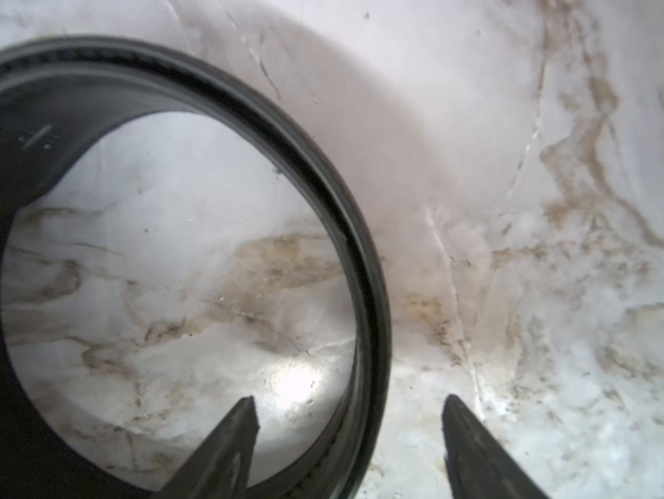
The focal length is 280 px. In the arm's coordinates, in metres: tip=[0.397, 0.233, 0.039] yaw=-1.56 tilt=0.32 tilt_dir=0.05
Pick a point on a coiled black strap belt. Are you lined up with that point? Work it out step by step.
Coiled black strap belt: at (45, 95)
Where the gripper would land: (351, 376)
Error right in the image ≈ -0.094 m
Error up in the image ≈ 0.094 m
Image right, in the arm's axes = (cos(yaw), sin(yaw)) = (cos(-1.56), sin(-1.56)) = (0.011, -1.000)
Image up, in the arm's axes = (-sin(yaw), cos(yaw)) = (1.000, 0.011)
Move = error right × image right + error up × image up = -0.094 × (0.011, -1.000) + 0.094 × (1.000, 0.011) = (0.093, 0.095) m
Target = tip + move = (0.397, 0.233) + (0.093, 0.095) = (0.490, 0.328) m
Distance to move = √(0.093² + 0.095²) = 0.133 m
Lined up (within 0.02 m)? 0.133 ≥ 0.02, so no
